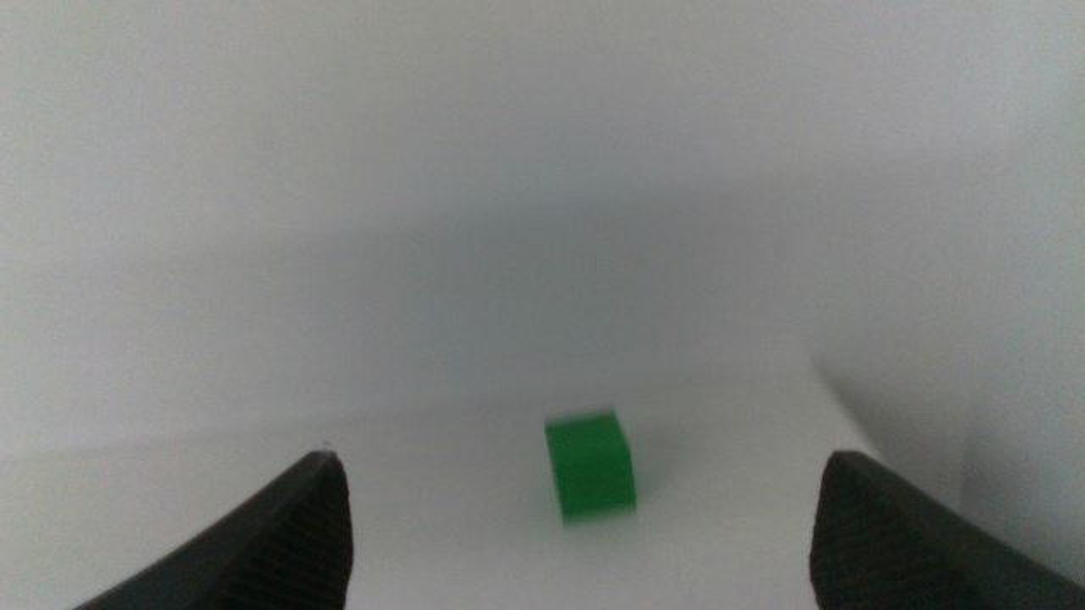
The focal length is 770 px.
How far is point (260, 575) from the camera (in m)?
0.084
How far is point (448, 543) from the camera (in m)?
0.481
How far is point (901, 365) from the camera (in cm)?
66.0
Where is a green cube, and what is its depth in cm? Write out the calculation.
Position in the image: (590, 465)
Edge pixels: (582, 414), (602, 517)
Size in pixels = √((602 − 582)² + (517 − 414)²) = 105 px
True size ≈ 6.7 cm
Depth = focal length × true size / size in pixels = 770 × 6.7 / 105 = 49.1 cm
